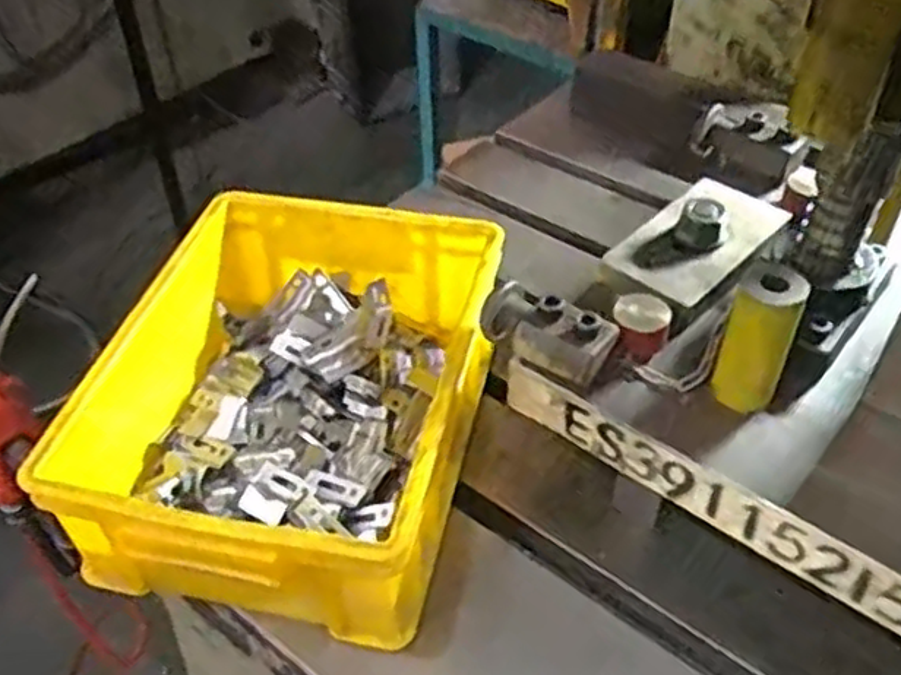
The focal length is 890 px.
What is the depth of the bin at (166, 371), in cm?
69.1
